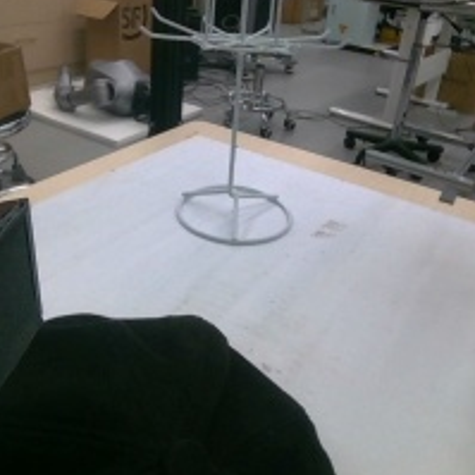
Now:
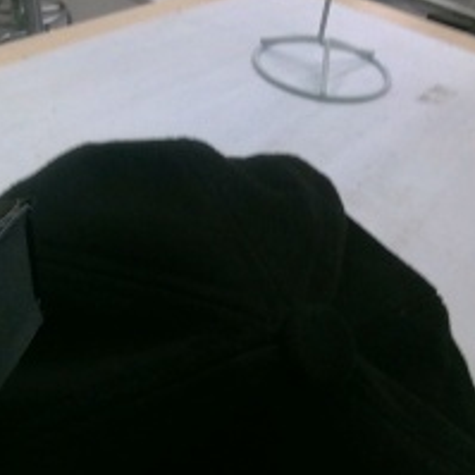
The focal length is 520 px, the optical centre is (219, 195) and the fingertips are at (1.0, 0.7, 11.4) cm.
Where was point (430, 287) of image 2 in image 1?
[300, 408]
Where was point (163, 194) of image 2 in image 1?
[87, 373]
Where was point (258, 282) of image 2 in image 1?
[150, 433]
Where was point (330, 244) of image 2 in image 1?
[206, 390]
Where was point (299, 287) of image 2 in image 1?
[178, 432]
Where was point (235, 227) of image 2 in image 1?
[135, 394]
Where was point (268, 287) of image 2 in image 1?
[157, 435]
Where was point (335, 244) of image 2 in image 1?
[211, 390]
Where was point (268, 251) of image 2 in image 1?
[158, 408]
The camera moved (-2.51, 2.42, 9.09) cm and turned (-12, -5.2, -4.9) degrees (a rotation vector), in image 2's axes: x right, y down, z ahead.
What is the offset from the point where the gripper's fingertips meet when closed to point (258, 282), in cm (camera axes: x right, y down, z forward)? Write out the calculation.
In image 1: (150, 433)
Lens distortion: small
Without the rotation = (150, 433) rotated by (12, 5.2, 4.9) degrees = (187, 306)
Disparity in x = 187 - 258 = -71 px
Pixels from centre = 187 - 219 = -32 px
Depth = (focal length · move right - pixels from centre · move ahead) / disparity = (520 · (-2.51) - (-32) · 9.09) / (-71) = (-1305.2 - (-290.88)) / (-71) = -1014.32 / (-71) = 14.3 cm
Right of the camera = (x - centre x) · depth / focal length = (258 - 219) · 14.3 / 520 = 1.1 cm
Down from the camera = (y - centre y) · depth / focal length = (282 - 195) · 14.3 / 520 = 2.4 cm
Offset = (right, down, depth) - fingertips = (1.1, 2.4, 14.3) - (1.0, 0.7, 11.4) = (0.1, 1.7, 2.9) cm
If I closed now, would that point be between the fingertips? no
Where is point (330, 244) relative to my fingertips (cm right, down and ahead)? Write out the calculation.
In image 1: (206, 390)
Lens distortion: small
Without the rotation = (206, 390) rotated by (12, 5.2, 4.9) degrees = (242, 274)
Disparity in x = 242 - 330 = -88 px
Pixels from centre = 242 - 219 = 23 px
Depth = (focal length · move right - pixels from centre · move ahead) / disparity = (520 · (-2.51) - 23 · 9.09) / (-88) = (-1305.2 - 209.07) / (-88) = -1514.27 / (-88) = 17.2 cm
Right of the camera = (x - centre x) · depth / focal length = (330 - 219) · 17.2 / 520 = 3.7 cm
Down from the camera = (y - centre y) · depth / focal length = (244 - 195) · 17.2 / 520 = 1.6 cm
Offset = (right, down, depth) - fingertips = (3.7, 1.6, 17.2) - (1.0, 0.7, 11.4) = (2.7, 0.9, 5.8) cm
If I closed now, would that point be between the fingertips? no
